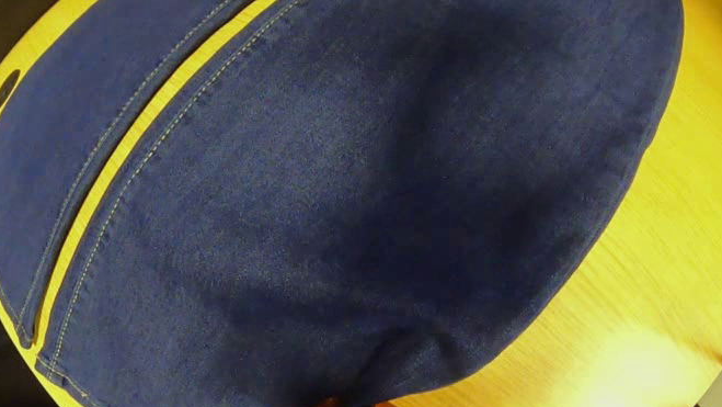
What's the depth of the spot at pixel [433, 264] in this frame? Measure in inches. around 4.7 inches
Could you estimate how far the spot at pixel [363, 379] is from the camera? Measure in inches. around 4.5 inches
Between the spot at pixel [260, 58] and the spot at pixel [474, 312], how far is it? Measure in inches. around 5.7 inches
I'd like to know which is nearer the camera: the spot at pixel [474, 312] or the spot at pixel [260, 58]. the spot at pixel [474, 312]
Tell me the distance from the viewpoint to the spot at pixel [319, 387]. Measure in inches. around 4.5 inches
Work out how far the spot at pixel [433, 264] is from the spot at pixel [363, 379]. Measure in inches. around 2.1 inches
